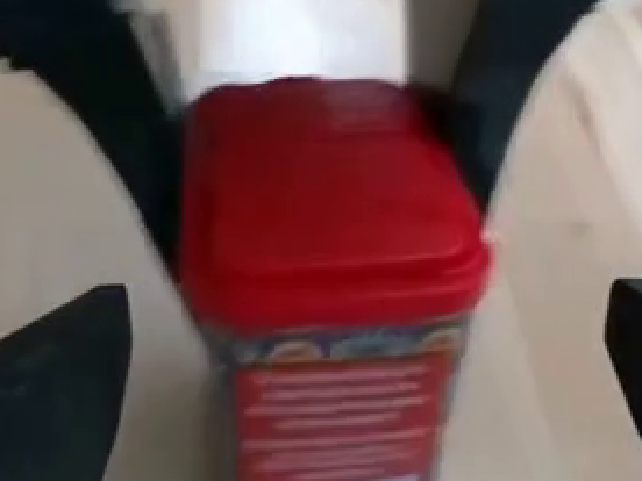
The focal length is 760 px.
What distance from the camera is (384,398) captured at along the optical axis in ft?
0.417

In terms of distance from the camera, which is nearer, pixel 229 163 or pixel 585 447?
pixel 229 163

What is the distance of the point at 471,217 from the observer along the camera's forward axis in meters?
0.124

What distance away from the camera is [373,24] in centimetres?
30.5

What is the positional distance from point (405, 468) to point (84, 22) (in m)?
0.096

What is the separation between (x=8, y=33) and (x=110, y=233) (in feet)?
0.357

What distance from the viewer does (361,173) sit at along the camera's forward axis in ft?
0.422

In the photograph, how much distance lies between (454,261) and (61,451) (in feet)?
0.205

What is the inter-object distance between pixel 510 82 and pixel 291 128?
4.0cm

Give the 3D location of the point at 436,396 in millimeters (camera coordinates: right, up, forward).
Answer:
(19, -26, 129)

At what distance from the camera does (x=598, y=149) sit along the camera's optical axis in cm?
27.2

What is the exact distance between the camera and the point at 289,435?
13.0cm

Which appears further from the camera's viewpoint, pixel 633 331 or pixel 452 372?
pixel 452 372

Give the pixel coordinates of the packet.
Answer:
[329, 328]

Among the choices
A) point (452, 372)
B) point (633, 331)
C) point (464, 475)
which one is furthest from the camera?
point (464, 475)

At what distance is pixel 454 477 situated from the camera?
19.0 centimetres

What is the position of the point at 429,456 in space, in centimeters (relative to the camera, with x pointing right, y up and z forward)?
(1.9, -3.9, 14.1)

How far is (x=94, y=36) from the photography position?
122 millimetres
